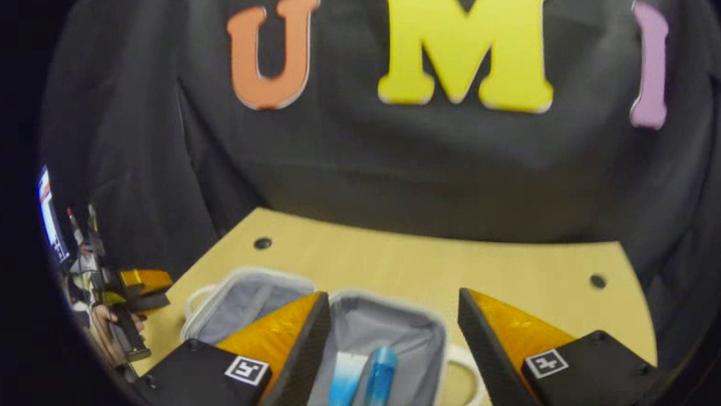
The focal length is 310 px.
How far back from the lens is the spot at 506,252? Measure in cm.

In this image, the depth of the spot at 506,252 is roughly 64.3 cm.

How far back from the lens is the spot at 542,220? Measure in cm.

In this image, the depth of the spot at 542,220 is roughly 63.2 cm.

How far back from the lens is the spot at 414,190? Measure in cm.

In this image, the depth of the spot at 414,190 is roughly 69.9 cm.

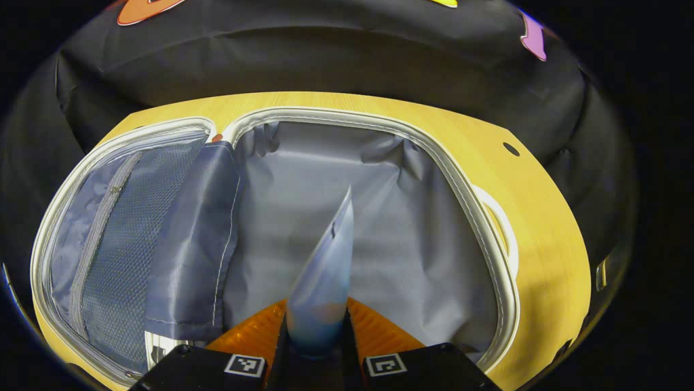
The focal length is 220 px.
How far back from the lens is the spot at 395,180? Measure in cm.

In this image, the depth of the spot at 395,180 is roughly 23.0 cm.

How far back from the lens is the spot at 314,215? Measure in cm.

In this image, the depth of the spot at 314,215 is roughly 18.6 cm.

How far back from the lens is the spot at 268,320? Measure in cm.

In this image, the depth of the spot at 268,320 is roughly 9.8 cm.

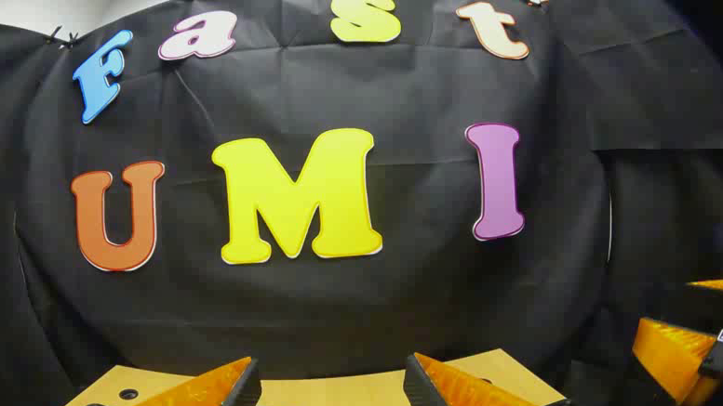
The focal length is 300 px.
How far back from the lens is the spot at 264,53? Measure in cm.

In this image, the depth of the spot at 264,53 is roughly 58.5 cm.

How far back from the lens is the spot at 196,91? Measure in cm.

In this image, the depth of the spot at 196,91 is roughly 56.3 cm.

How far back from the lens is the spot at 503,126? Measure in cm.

In this image, the depth of the spot at 503,126 is roughly 63.5 cm.

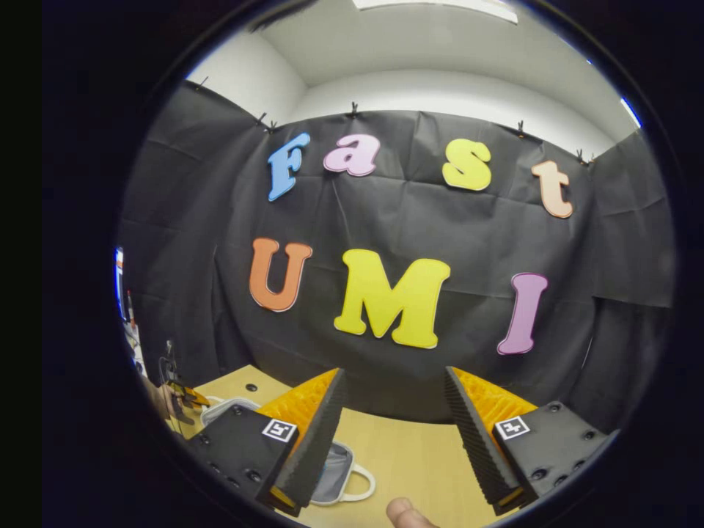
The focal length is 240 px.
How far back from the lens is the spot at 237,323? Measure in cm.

In this image, the depth of the spot at 237,323 is roughly 99.7 cm.

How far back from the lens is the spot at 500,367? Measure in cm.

In this image, the depth of the spot at 500,367 is roughly 59.2 cm.

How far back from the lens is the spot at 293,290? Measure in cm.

In this image, the depth of the spot at 293,290 is roughly 87.6 cm.

